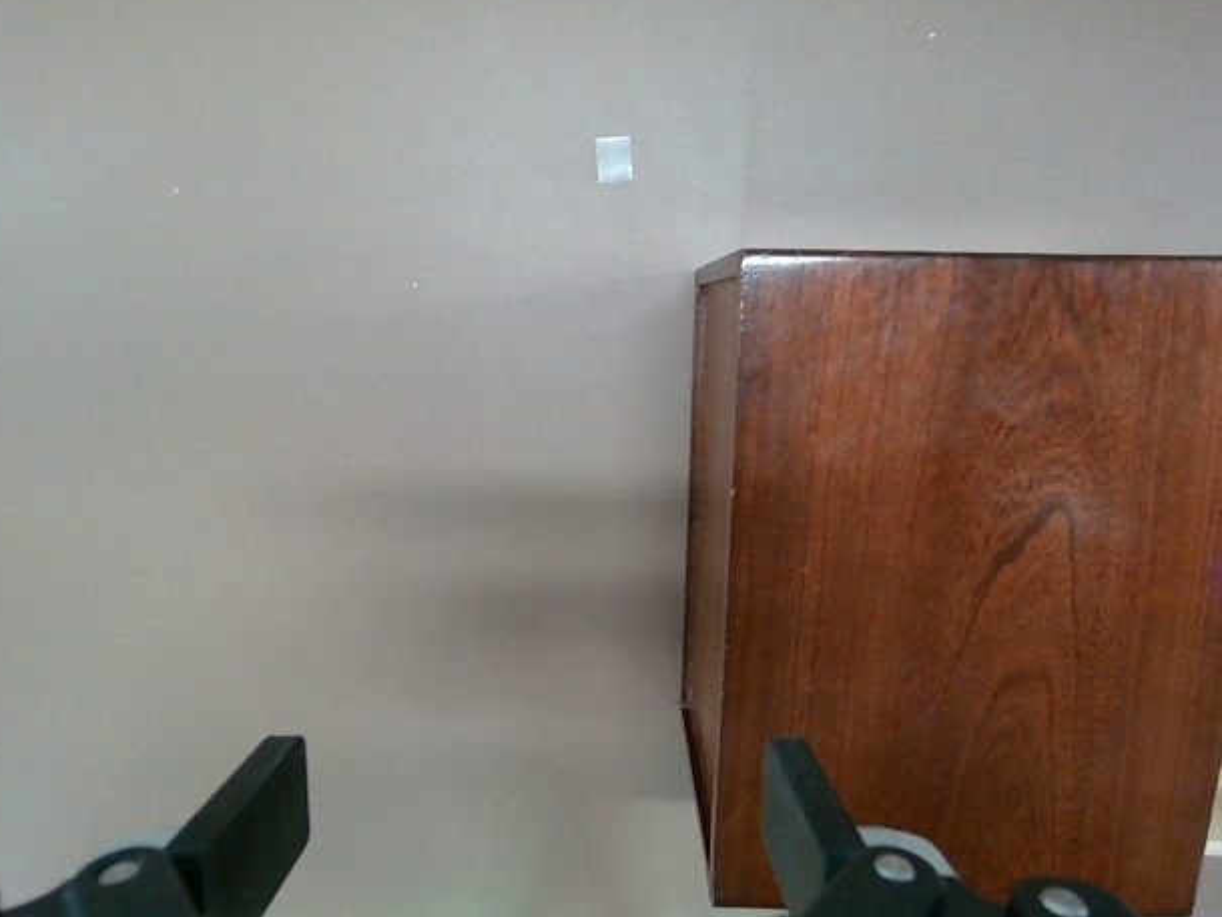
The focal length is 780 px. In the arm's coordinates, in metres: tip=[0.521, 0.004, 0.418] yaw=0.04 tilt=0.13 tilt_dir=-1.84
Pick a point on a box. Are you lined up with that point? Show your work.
Box: at (962, 576)
Going straight down, the gripper lands at: (594, 424)
Offset right in the image ≈ 0.183 m
Offset up in the image ≈ -0.041 m
Image right, in the arm's axes = (cos(yaw), sin(yaw)) = (cos(0.04), sin(0.04)) = (0.999, 0.040)
Image up, in the arm's axes = (-sin(yaw), cos(yaw)) = (-0.040, 0.999)
Move = offset right * image right + offset up * image up = 0.183 * (0.999, 0.040) + (-0.041) * (-0.040, 0.999) = (0.184, -0.034) m
Target = tip + move = (0.521, 0.004) + (0.184, -0.034) = (0.705, -0.030) m
Length of the move = sqrt(0.184^2 + (-0.034)^2) = 0.187 m
Lined up (within 0.02 m)? 0.187 >= 0.02, so no
